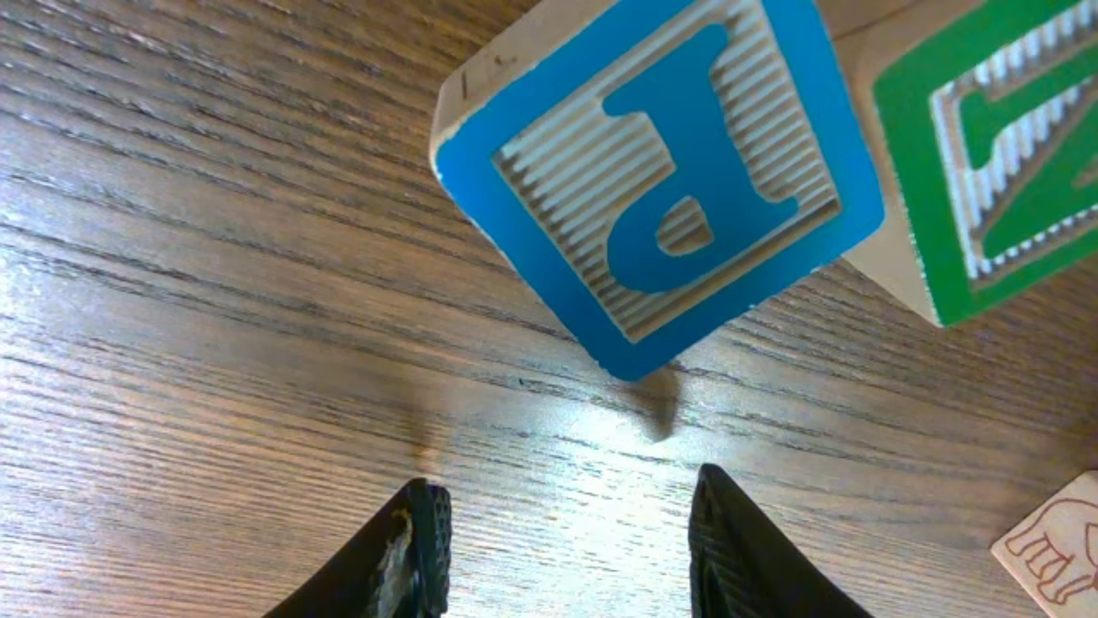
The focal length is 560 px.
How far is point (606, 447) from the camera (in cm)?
10.3
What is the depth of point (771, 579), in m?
0.063
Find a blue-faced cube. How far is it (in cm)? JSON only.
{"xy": [649, 155], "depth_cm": 4.4}
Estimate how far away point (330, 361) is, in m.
0.086
